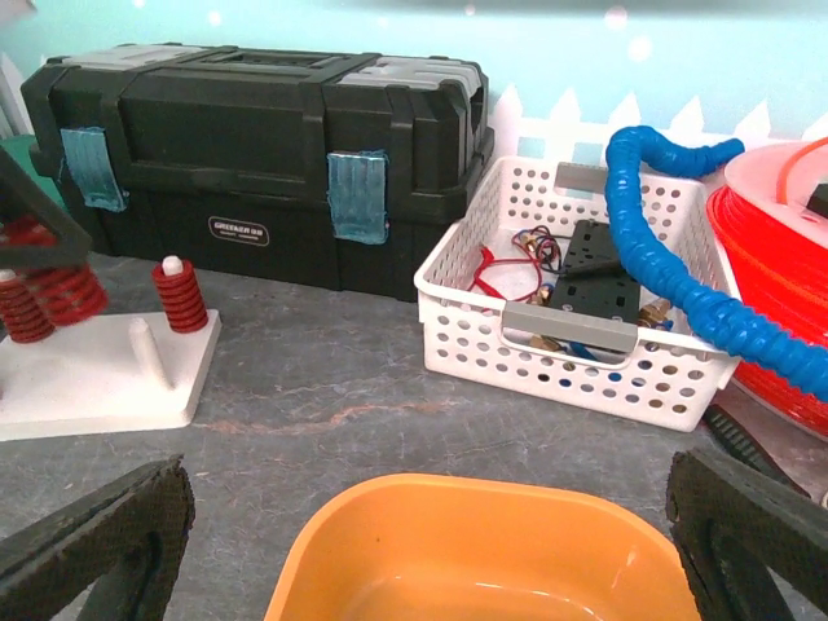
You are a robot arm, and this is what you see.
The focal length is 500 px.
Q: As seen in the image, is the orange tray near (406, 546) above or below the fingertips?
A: below
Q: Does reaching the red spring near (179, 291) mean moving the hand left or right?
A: left
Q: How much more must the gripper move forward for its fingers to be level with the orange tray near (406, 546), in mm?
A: around 93 mm
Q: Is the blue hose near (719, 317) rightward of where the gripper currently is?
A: yep
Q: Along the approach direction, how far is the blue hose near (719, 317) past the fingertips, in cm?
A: around 16.8 cm
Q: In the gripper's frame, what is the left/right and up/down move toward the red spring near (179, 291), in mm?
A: left by 175 mm, then down by 82 mm
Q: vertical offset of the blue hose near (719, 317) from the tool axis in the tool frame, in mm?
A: down by 52 mm
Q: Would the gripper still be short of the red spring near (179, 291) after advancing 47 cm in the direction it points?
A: nope
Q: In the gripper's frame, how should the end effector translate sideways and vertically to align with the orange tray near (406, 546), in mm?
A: left by 4 mm, then down by 138 mm
